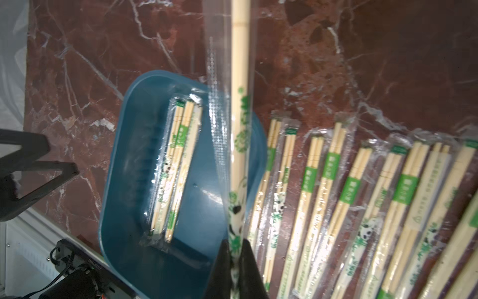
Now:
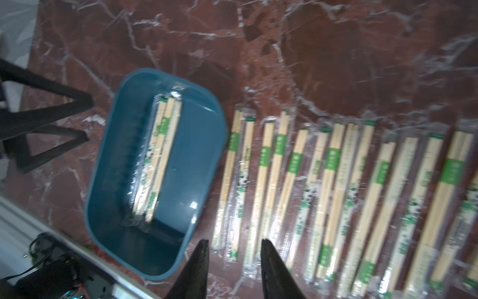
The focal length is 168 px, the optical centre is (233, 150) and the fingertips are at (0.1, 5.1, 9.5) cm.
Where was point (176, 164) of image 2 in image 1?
[197, 180]
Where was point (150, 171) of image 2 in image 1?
[168, 187]
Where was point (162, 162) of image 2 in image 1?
[180, 177]
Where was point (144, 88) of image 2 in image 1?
[157, 92]
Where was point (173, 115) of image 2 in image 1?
[193, 124]
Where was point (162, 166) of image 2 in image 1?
[181, 182]
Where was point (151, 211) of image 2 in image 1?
[170, 230]
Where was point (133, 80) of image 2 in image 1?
[142, 85]
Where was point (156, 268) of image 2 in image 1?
[181, 297]
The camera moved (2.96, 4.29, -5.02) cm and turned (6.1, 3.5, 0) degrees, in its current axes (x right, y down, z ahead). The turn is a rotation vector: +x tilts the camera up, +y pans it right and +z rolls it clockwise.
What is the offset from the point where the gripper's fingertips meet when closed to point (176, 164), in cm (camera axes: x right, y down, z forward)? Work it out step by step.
Same point in image 1: (197, 180)
Lens distortion: small
Without the rotation = (197, 180) rotated by (-6.1, -3.5, 0) degrees = (185, 200)
Disparity in y = 200 - 164 = 36 px
Pixels from centre = 200 - 150 = 50 px
Depth = (focal length * move down - pixels from centre * move ahead) / disparity = (168 * 4.29 - 50 * (-5.02)) / 36 = (720.72 - (-251)) / 36 = 971.72 / 36 = 27.0 cm
Right of the camera ~ -9.1 cm
Down from the camera ~ 2.1 cm
Offset = (right, down, depth) - fingertips = (-9.1, 2.1, 27.0) - (0.1, 5.1, 9.5) = (-9.2, -3.0, 17.5) cm
Between the fingers? no
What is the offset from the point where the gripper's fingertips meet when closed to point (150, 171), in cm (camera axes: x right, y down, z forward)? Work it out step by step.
Same point in image 1: (168, 187)
Lens distortion: small
Without the rotation = (168, 187) rotated by (-6.1, -3.5, 0) degrees = (154, 208)
Disparity in y = 208 - 171 = 37 px
Pixels from centre = 208 - 150 = 58 px
Depth = (focal length * move down - pixels from centre * move ahead) / disparity = (168 * 4.29 - 58 * (-5.02)) / 37 = (720.72 - (-291.16)) / 37 = 1011.88 / 37 = 27.3 cm
Right of the camera ~ -13.5 cm
Down from the camera ~ 3.2 cm
Offset = (right, down, depth) - fingertips = (-13.5, 3.2, 27.3) - (0.1, 5.1, 9.5) = (-13.6, -1.9, 17.8) cm
Between the fingers? no
